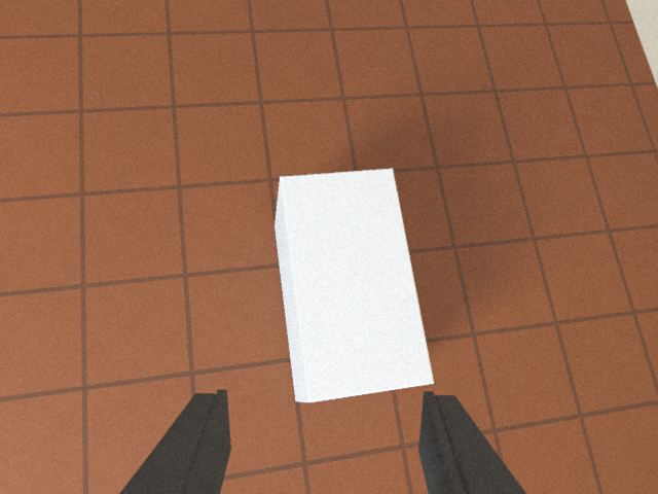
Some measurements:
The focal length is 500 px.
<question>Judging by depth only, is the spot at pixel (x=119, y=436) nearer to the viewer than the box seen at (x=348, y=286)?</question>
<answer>no</answer>
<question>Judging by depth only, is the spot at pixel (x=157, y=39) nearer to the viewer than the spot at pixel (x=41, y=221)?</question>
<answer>no</answer>
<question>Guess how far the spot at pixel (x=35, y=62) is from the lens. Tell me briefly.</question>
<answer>Roughly 10.6 in.</answer>
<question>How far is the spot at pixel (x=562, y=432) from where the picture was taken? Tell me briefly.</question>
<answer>That's 9.9 in.</answer>
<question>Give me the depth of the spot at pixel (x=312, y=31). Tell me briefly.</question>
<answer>11.7 in.</answer>
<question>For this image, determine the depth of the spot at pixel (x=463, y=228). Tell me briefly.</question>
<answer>Somewhere near 10.8 in.</answer>
